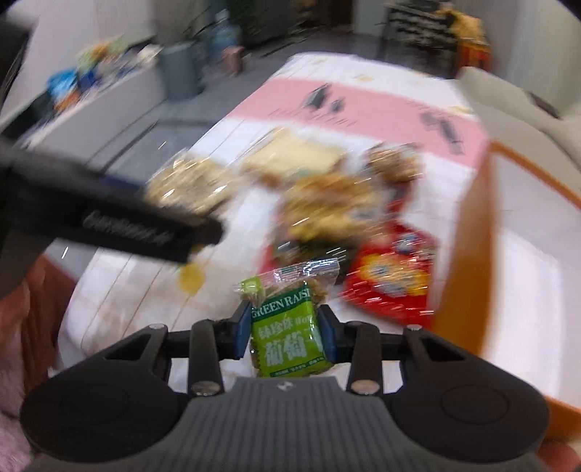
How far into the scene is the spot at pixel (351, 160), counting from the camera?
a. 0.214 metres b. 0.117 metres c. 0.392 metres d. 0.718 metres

c.

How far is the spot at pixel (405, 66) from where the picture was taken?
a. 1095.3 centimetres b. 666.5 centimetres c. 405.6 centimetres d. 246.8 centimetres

d.

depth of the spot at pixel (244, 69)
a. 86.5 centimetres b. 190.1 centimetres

b.

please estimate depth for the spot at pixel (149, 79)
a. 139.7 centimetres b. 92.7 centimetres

a.

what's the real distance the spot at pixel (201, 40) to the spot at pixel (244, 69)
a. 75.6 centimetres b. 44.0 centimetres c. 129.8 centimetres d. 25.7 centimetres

a.

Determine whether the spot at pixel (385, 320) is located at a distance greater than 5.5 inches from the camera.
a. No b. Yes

b.

